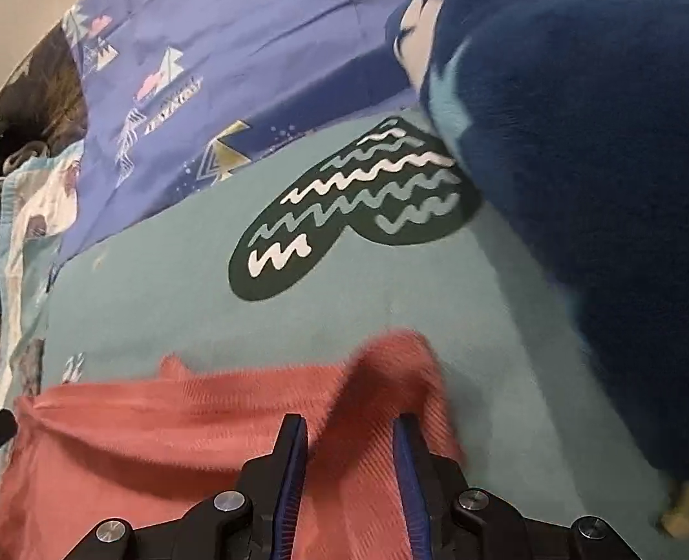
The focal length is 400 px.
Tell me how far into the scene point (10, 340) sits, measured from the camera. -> around 69.8 cm
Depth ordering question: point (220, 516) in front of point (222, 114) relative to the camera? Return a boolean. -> true
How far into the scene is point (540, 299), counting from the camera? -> around 13.3 cm
